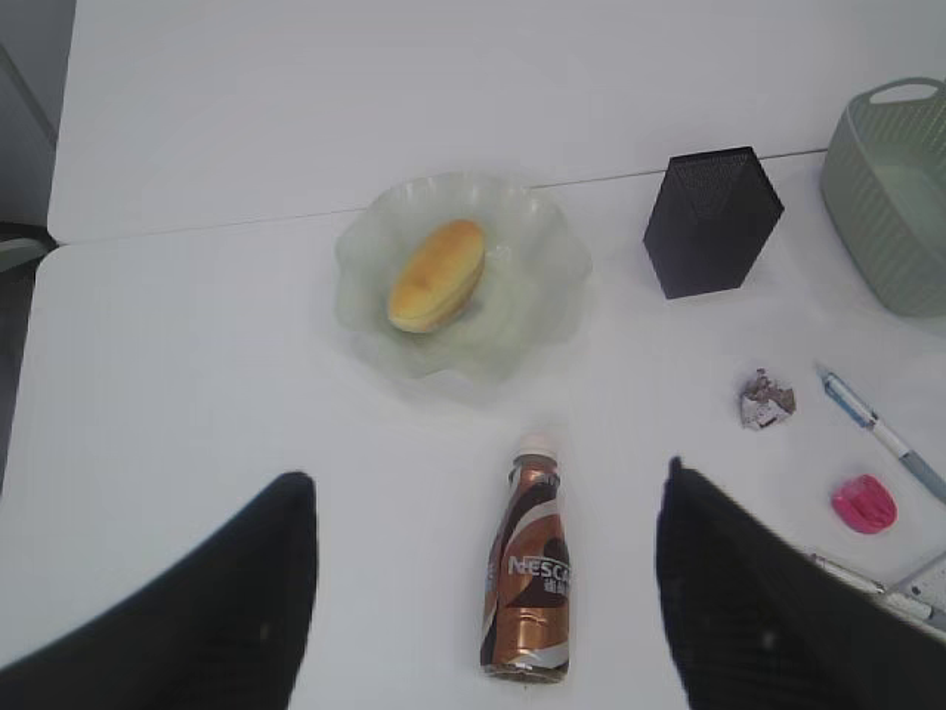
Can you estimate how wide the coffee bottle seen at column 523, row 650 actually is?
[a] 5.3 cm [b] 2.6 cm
a
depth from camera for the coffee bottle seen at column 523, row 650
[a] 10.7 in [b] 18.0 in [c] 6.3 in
b
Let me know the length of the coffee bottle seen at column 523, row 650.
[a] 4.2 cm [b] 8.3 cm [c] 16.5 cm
c
